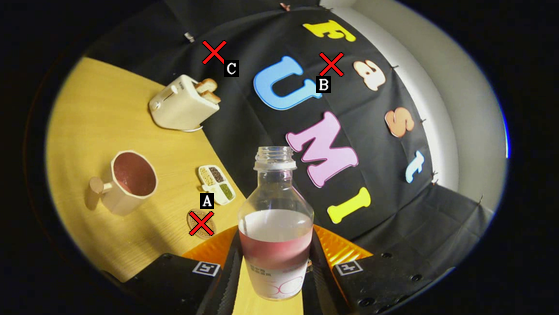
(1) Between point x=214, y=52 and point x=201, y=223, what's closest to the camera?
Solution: point x=201, y=223
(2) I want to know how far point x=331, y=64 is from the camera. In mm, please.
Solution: 733 millimeters
